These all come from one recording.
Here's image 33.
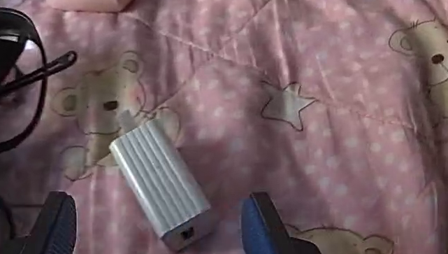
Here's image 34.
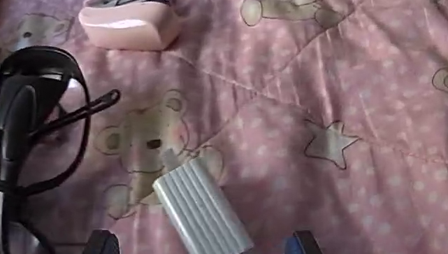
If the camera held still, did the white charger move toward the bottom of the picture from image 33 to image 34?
Yes.
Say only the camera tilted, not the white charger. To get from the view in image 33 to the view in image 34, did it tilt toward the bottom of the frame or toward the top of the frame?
Toward the top of the frame.
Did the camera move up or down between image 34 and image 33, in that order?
Down.
